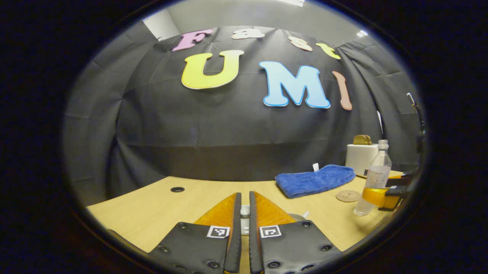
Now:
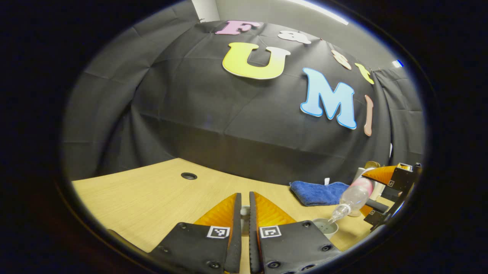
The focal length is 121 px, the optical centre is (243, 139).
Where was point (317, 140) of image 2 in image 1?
[290, 130]
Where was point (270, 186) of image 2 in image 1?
[256, 184]
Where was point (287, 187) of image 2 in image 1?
[273, 182]
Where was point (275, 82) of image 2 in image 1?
[234, 84]
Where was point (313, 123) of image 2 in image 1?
[282, 113]
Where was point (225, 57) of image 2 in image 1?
[183, 74]
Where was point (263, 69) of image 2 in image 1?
[219, 76]
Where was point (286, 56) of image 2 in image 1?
[240, 56]
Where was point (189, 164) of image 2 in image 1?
[178, 180]
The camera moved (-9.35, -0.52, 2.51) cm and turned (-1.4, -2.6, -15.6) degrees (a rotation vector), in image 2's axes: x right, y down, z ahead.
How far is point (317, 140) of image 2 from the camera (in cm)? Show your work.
Match in image 1: (290, 130)
Lens distortion: too large to triangulate
Estimated depth: about 49.6 cm
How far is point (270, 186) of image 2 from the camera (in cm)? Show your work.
Match in image 1: (256, 184)
Lens distortion: too large to triangulate
Estimated depth: about 46.7 cm
